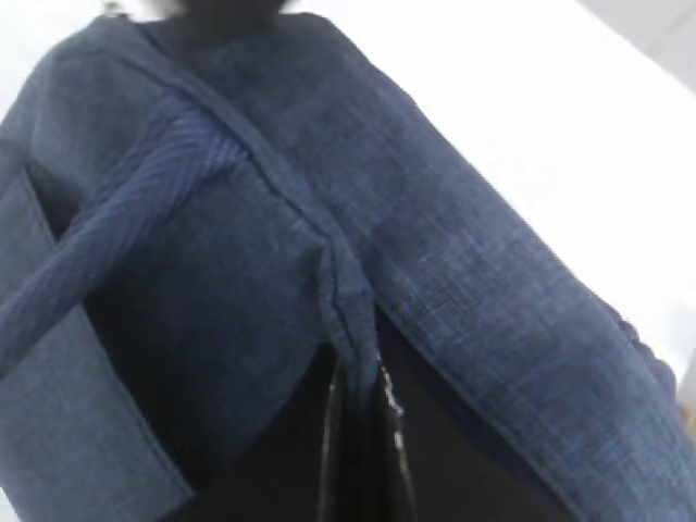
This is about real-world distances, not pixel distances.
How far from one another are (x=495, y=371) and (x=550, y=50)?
49.0cm

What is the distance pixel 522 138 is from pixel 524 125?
0.016 metres

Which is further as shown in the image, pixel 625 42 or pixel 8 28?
pixel 625 42

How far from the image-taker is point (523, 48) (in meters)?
0.507

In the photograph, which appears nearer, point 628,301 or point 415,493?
point 415,493

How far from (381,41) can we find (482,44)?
0.106m

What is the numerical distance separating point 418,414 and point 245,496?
32 millimetres

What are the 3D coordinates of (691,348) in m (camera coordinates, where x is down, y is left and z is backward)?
(0.076, -0.247, -0.389)

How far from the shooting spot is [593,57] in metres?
0.537

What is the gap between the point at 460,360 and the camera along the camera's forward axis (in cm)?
10.9

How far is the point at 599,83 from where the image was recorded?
1.697 ft

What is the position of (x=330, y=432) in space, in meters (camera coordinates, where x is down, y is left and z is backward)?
(0.029, 0.003, -0.082)

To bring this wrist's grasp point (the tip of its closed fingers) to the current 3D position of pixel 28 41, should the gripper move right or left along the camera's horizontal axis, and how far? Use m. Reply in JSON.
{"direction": "left", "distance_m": 0.205}

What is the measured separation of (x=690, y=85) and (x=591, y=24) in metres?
0.126

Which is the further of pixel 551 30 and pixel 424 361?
pixel 551 30

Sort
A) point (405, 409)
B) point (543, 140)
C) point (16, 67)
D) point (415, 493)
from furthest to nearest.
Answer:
point (543, 140) → point (16, 67) → point (405, 409) → point (415, 493)

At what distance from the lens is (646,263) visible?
16.41 inches

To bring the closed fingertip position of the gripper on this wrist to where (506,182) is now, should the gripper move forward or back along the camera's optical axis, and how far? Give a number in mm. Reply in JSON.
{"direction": "forward", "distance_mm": 287}

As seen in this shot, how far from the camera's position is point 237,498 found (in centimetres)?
6.5

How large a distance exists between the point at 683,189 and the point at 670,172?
19 millimetres

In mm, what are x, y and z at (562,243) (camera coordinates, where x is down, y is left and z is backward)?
(0, -158, -397)

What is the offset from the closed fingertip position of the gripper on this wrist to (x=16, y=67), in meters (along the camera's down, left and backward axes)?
(-0.139, 0.204, -0.208)

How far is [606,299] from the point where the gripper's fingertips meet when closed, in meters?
0.321

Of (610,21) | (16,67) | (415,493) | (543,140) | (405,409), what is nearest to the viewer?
(415,493)

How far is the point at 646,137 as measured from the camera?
1.632ft

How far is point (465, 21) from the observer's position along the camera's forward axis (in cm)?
50.5

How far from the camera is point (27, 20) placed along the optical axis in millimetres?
352
